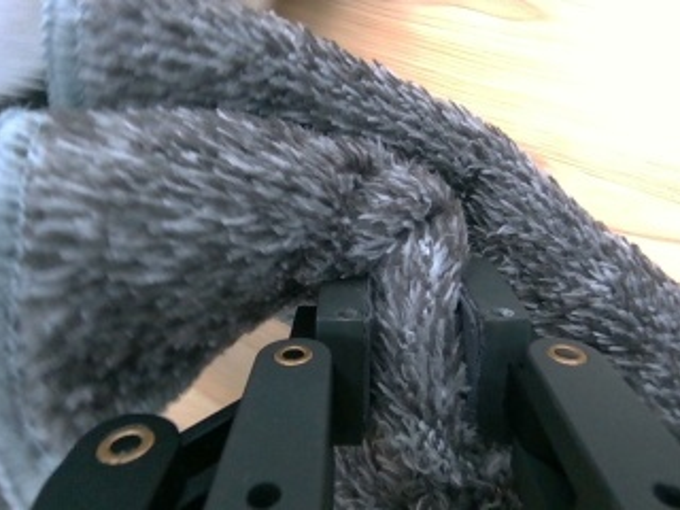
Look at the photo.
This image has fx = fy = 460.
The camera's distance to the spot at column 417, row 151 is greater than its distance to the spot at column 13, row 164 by 2 centimetres.
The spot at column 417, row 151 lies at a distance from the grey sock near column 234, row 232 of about 4 centimetres.
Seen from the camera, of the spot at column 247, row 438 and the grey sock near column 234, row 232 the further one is the grey sock near column 234, row 232.
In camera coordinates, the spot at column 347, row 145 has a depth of 9 centimetres.
